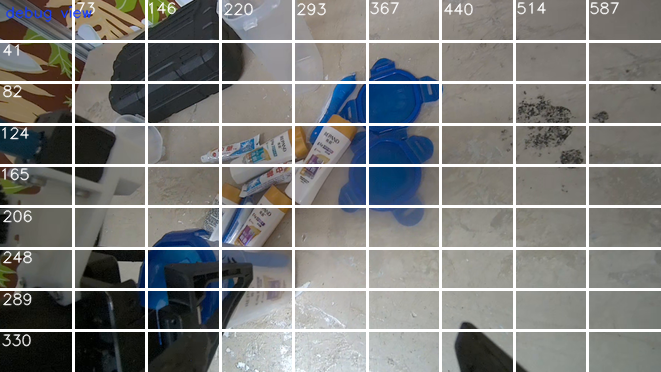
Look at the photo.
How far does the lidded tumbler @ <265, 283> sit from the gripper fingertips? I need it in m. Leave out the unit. 0.174
